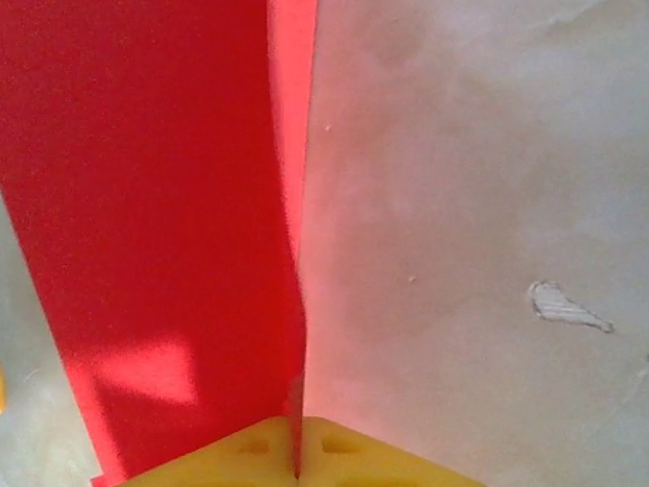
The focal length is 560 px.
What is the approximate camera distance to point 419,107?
10.3cm

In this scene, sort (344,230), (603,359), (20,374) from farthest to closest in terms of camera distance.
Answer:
(20,374)
(344,230)
(603,359)

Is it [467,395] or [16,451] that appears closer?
[467,395]

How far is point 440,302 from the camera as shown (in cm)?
10.1

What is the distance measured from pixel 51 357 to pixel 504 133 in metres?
0.141

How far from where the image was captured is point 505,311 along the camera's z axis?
9.6 cm

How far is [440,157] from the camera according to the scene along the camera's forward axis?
0.101 metres

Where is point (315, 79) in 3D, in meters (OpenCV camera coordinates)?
(-0.002, -0.034, 0.114)

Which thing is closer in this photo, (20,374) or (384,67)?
(384,67)

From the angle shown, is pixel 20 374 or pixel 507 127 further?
pixel 20 374

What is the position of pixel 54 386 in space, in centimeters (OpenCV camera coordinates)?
(-8.1, 4.3, 16.1)

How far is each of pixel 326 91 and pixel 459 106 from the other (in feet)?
0.092

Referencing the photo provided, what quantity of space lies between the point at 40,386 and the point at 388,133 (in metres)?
0.132

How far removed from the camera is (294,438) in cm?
8.0

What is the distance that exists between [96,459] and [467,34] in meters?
0.141

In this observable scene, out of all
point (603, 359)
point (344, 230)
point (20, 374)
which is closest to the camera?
point (603, 359)

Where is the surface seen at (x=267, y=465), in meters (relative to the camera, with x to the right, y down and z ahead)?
(-0.008, 0.029, 0.073)

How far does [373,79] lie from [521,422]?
6.7 cm

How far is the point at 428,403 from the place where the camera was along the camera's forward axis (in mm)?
103

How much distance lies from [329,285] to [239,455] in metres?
0.044

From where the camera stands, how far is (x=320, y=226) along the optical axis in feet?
0.374

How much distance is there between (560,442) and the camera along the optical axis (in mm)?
91

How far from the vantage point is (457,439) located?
0.100m
